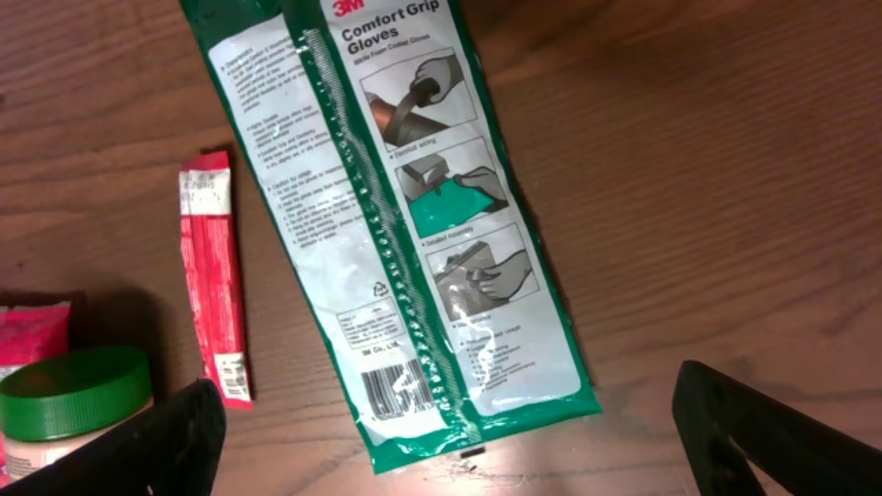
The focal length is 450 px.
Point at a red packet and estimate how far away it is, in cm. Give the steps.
Location: (203, 178)
Endpoints: (188, 284), (239, 279)
Size in pixels = sqrt((239 - 188)^2 + (284 - 279)^2) = 51 px
Actual size: about 3.0 cm
Distance = focal length * actual size / size in pixels = 450 * 3.0 / 51 = 26.5 cm
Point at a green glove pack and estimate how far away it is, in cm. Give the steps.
Location: (347, 77)
Endpoints: (284, 243), (508, 165)
Size in pixels = sqrt((508 - 284)^2 + (243 - 165)^2) = 237 px
Actual size: about 12.8 cm
Distance = focal length * actual size / size in pixels = 450 * 12.8 / 237 = 24.3 cm
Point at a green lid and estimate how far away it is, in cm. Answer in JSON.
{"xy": [69, 394], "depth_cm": 22.3}
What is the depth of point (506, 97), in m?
0.236
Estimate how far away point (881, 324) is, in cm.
23.8
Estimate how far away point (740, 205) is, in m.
0.235
